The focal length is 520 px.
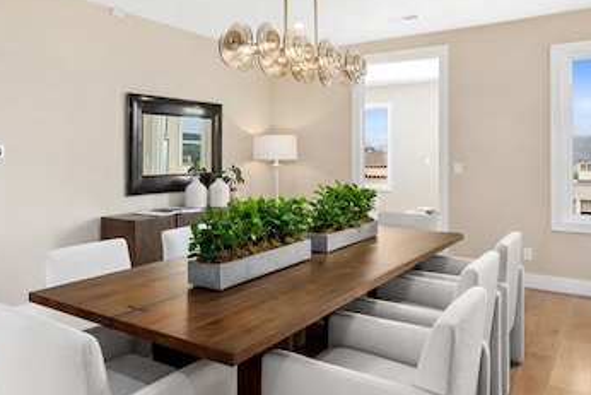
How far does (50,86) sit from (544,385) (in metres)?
3.77

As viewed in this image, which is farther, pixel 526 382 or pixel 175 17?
pixel 175 17

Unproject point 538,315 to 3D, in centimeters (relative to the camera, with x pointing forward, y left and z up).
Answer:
(435, -183, -90)

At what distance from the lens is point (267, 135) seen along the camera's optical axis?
6.03 meters

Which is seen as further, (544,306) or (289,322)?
(544,306)

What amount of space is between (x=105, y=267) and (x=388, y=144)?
6951mm

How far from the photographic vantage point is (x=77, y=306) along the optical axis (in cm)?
171

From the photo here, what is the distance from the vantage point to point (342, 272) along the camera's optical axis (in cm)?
232

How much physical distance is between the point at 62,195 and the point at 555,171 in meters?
4.28

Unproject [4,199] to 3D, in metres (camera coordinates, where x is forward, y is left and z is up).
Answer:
(3.49, 2.09, -0.01)

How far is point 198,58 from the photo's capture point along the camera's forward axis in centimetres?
534

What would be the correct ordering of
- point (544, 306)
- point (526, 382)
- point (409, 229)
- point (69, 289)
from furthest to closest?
point (544, 306), point (409, 229), point (526, 382), point (69, 289)

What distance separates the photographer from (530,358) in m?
3.44

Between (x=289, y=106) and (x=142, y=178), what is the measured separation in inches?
95.3

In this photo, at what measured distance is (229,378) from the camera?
162 cm

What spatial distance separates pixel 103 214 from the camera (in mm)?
4292

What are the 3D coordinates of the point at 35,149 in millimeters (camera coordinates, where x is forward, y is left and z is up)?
(3691, 1964, 360)

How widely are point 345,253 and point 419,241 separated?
59cm

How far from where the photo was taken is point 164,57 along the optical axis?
16.0ft

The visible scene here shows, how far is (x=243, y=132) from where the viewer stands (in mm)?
6080

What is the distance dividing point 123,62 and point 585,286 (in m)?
4.51

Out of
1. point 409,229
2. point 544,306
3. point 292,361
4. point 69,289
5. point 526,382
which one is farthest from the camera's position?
point 544,306

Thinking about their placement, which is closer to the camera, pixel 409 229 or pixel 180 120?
pixel 409 229
